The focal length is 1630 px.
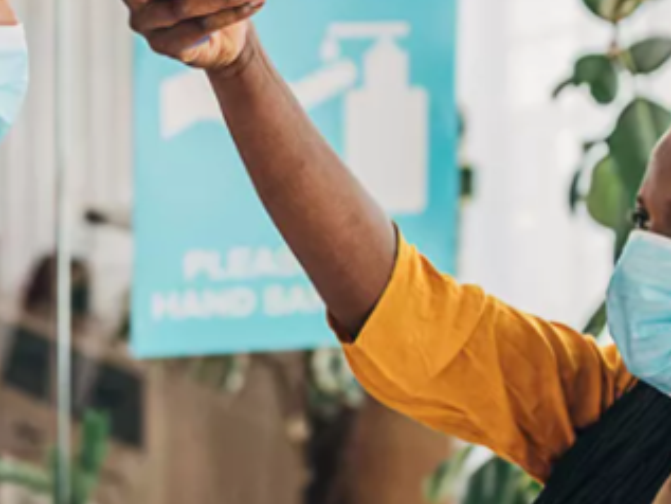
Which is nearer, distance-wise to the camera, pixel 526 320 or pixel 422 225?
pixel 526 320

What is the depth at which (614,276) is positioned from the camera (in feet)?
5.18

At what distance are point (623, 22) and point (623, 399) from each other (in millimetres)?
1442

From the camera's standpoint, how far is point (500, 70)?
3246mm

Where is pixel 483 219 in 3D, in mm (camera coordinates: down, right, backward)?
(-66, 299, -3293)

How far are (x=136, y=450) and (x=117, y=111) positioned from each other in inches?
25.9

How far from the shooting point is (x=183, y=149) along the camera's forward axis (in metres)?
2.96

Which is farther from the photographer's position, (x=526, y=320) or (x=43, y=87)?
(x=43, y=87)

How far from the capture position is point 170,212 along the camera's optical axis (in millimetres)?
2970

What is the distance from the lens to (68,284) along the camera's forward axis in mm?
3034

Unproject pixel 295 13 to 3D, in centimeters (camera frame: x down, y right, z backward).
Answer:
(-44, -7, -297)

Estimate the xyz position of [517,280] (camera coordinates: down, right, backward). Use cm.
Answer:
(6, 37, -330)

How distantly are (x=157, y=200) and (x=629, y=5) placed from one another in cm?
92

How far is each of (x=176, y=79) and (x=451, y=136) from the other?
0.53 m

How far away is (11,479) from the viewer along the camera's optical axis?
3.06 metres

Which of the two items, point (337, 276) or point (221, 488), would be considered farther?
point (221, 488)

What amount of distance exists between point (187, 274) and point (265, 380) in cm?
32

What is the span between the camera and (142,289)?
9.77ft

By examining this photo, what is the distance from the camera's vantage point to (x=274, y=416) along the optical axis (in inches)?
127

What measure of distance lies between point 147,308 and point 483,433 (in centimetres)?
143

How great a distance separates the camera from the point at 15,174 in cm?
300
